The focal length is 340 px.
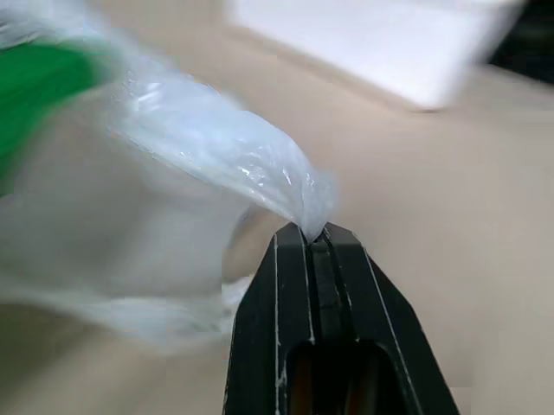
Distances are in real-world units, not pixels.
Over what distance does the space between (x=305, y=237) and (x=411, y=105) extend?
0.223 meters

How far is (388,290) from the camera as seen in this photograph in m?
0.064

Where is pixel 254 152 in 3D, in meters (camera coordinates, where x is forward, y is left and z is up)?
(0.108, 0.006, 0.017)

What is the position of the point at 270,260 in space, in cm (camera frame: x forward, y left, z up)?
(7.2, 0.1, -1.1)

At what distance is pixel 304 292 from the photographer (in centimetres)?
6.3

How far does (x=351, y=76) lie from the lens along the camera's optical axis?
0.282m

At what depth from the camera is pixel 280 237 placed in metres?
0.082

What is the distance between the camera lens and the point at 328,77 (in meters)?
0.286

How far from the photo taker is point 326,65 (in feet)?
0.959

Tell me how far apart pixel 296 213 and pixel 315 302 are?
0.117 ft

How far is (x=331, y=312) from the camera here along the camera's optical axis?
0.061 metres

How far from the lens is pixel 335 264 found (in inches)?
2.71

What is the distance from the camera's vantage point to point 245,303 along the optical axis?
0.063 metres

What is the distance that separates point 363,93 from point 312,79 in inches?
1.71

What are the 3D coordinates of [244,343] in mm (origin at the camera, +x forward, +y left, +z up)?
(57, 5, -23)
